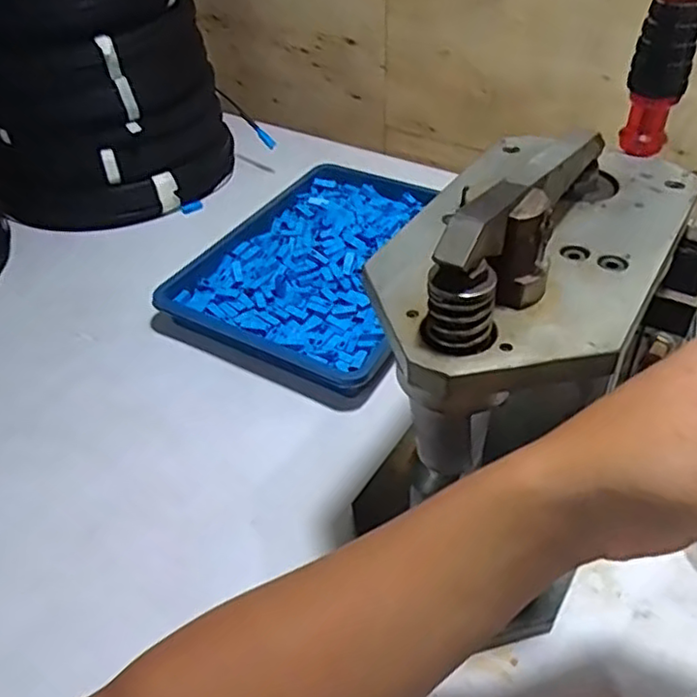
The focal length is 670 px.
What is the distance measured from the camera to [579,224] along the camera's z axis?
375mm

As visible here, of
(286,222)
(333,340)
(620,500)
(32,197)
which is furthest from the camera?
(32,197)

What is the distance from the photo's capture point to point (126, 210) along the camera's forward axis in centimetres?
78.6

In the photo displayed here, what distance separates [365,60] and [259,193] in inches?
11.70

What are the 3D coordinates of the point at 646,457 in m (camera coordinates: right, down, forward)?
(0.109, 0.040, 0.247)

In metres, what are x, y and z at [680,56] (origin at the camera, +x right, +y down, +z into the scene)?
(0.198, -0.174, 0.393)

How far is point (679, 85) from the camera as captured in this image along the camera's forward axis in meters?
0.41

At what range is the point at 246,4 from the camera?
1.01m

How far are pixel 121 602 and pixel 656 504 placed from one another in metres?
0.35

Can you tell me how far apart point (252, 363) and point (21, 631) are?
0.933ft

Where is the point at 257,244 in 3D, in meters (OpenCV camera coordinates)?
(-0.098, -0.112, 0.712)

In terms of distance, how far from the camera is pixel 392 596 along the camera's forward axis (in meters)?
0.29

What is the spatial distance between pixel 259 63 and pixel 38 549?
84.1 cm

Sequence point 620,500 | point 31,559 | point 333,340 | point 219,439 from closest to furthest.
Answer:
1. point 620,500
2. point 31,559
3. point 219,439
4. point 333,340

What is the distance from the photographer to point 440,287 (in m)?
0.29

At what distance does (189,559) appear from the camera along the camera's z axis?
1.559 ft

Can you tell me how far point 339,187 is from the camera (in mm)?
801

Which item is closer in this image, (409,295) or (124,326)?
(409,295)

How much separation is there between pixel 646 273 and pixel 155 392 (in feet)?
1.41

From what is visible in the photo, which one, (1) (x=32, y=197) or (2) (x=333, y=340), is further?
(1) (x=32, y=197)

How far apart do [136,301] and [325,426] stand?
26.0 centimetres

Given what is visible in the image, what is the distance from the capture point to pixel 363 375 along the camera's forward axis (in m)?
0.56

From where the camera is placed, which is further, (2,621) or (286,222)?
(286,222)
